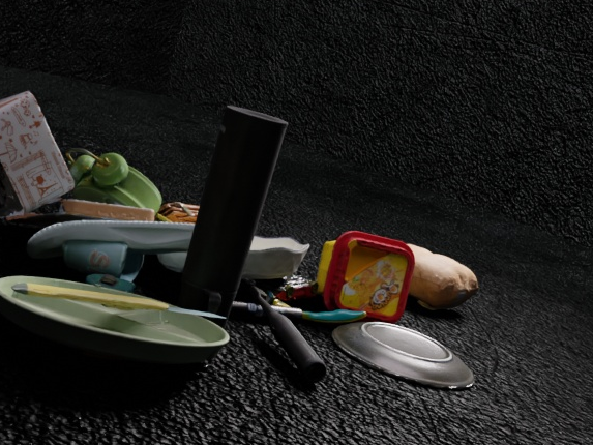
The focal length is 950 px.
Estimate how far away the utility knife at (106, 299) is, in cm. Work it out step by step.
Edge pixels: (12, 288), (219, 315)
Actual span across the view ≈ 19.6 cm
Apparent span = √((219 − 12)² + (315 − 288)²) = 209 px
Depth = focal length × actual span ÷ apparent span = 950 × 19.6 ÷ 209 = 89.1 cm
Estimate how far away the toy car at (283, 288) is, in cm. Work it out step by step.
Edge pixels: (262, 291), (315, 282)
Actual span across the view ≈ 7.1 cm
Apparent span = √((315 − 262)² + (291 − 282)²) = 54 px
Depth = focal length × actual span ÷ apparent span = 950 × 7.1 ÷ 54 = 124.9 cm
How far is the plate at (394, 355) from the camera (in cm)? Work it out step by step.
Edge pixels: (333, 330), (474, 376)
Actual span across the view ≈ 18.0 cm
Apparent span = √((474 − 333)² + (376 − 330)²) = 148 px
Depth = focal length × actual span ÷ apparent span = 950 × 18.0 ÷ 148 = 115.5 cm
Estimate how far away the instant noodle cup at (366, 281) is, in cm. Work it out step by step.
Edge pixels: (318, 267), (409, 286)
Actual span across the view ≈ 12.7 cm
Apparent span = √((409 − 318)² + (286 − 267)²) = 93 px
Depth = focal length × actual span ÷ apparent span = 950 × 12.7 ÷ 93 = 129.7 cm
